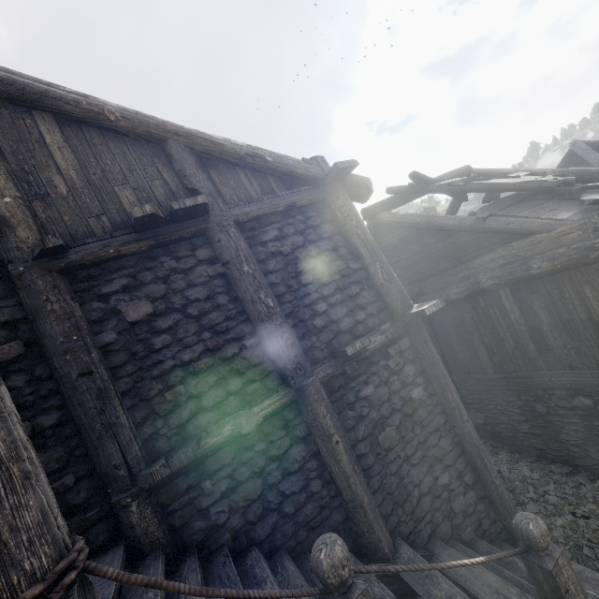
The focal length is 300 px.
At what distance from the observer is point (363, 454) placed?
460 cm

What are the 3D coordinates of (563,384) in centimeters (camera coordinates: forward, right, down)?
(634, 560, 179)

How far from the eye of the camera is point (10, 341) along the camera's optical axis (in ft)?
11.1

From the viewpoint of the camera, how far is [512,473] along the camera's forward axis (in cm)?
707

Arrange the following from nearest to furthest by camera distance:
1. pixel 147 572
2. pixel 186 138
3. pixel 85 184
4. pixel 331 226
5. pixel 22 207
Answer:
pixel 147 572, pixel 22 207, pixel 85 184, pixel 186 138, pixel 331 226

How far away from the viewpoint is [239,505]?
382 cm

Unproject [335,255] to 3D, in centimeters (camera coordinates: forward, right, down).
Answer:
(545, 66, -81)

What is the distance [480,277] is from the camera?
7.25m

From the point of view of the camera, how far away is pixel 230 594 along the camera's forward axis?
73.2 inches

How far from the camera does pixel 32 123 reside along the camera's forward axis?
407 centimetres

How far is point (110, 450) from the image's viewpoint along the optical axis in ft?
11.1

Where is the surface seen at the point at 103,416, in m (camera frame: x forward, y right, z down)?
(3.46, -2.26, 1.36)

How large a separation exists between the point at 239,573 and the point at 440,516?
11.4 ft

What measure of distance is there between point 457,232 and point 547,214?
5.86ft

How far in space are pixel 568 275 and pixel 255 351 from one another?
6.17 meters

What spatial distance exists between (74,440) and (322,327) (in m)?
3.49

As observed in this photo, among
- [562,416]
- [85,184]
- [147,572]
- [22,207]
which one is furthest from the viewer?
[562,416]

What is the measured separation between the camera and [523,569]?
14.2 ft

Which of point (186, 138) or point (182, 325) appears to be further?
point (186, 138)

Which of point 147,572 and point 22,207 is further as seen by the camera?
point 22,207

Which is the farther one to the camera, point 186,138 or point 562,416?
point 562,416

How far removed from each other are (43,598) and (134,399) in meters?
2.40

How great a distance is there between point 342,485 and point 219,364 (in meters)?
2.45
